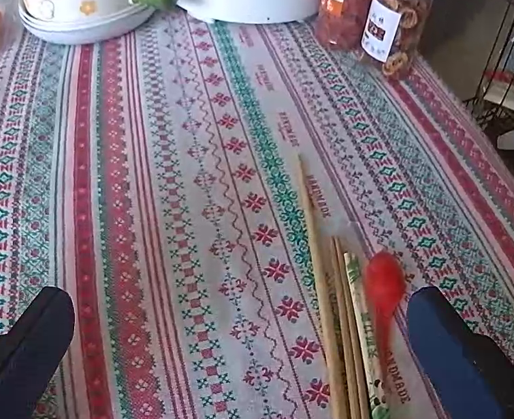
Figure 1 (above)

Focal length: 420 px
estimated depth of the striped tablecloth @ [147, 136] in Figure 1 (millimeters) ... 337
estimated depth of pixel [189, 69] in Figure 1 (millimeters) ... 393
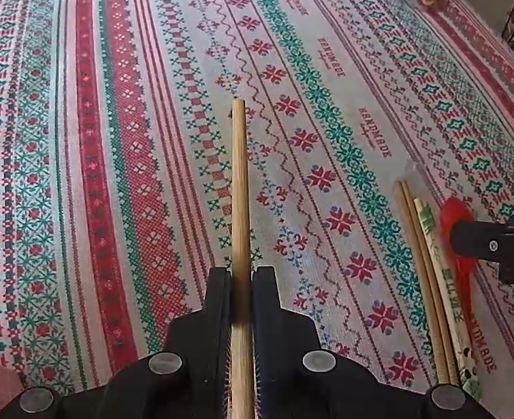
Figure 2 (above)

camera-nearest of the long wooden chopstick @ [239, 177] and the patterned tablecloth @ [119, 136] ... long wooden chopstick
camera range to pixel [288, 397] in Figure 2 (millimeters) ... 71
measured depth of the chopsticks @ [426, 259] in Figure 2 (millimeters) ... 215
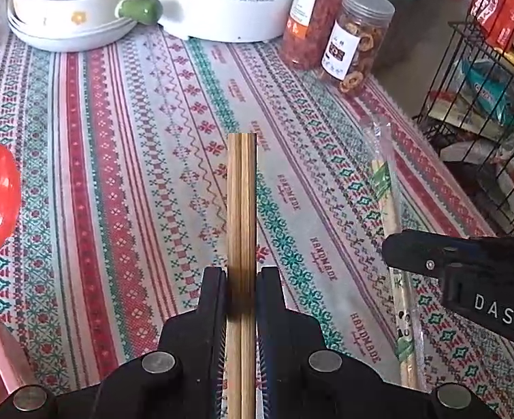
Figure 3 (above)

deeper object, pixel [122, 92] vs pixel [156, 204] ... pixel [122, 92]
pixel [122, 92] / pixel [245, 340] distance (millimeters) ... 352
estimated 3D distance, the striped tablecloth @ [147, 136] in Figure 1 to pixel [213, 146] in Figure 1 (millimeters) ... 58
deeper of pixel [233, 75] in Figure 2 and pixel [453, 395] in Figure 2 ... pixel [233, 75] in Figure 2
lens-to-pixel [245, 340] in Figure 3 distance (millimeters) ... 121
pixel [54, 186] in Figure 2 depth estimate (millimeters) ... 217
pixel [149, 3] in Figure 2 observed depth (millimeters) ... 302
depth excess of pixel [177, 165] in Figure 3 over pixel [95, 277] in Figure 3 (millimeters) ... 84
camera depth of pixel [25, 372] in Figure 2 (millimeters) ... 169
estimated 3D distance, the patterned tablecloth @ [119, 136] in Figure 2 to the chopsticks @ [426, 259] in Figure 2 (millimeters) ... 189
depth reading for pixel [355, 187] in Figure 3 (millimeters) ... 386
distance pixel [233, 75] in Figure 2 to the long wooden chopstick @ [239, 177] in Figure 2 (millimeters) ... 146
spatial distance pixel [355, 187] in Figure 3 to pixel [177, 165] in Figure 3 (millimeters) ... 166
